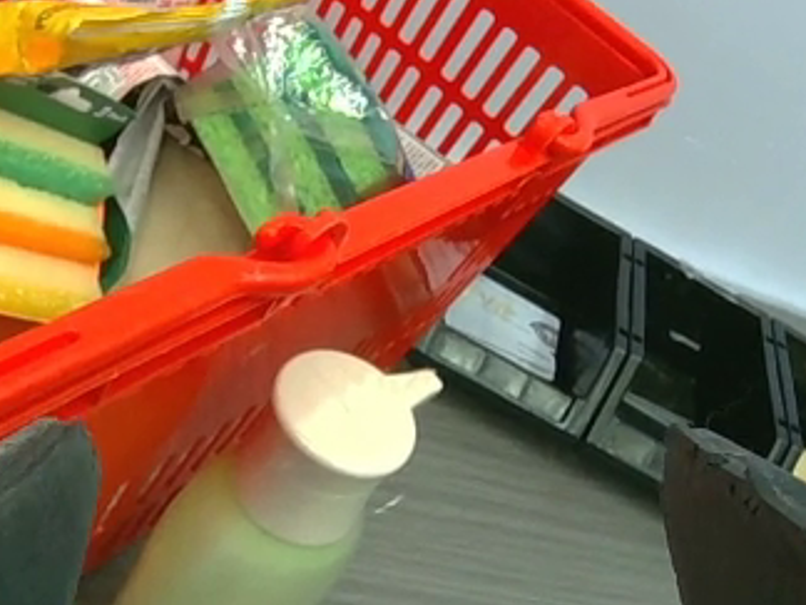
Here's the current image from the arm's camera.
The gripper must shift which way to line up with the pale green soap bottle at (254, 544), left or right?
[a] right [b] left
[b] left
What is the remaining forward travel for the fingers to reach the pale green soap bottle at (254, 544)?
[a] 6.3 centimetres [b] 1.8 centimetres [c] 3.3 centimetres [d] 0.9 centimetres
[a] 6.3 centimetres
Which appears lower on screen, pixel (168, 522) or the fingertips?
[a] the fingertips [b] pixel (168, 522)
[b] pixel (168, 522)
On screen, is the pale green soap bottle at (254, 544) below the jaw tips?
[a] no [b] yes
[b] yes
